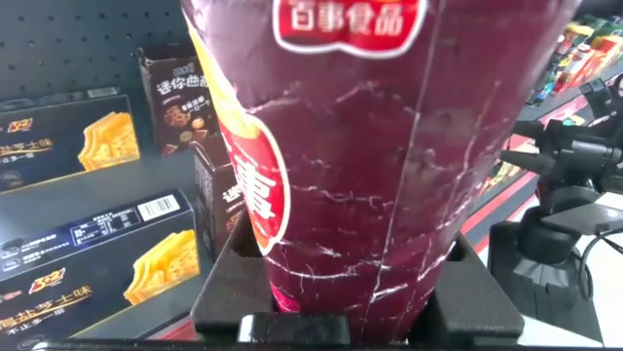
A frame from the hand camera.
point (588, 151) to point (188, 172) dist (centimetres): 50.0
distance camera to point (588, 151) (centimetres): 35.3
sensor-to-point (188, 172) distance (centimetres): 46.4
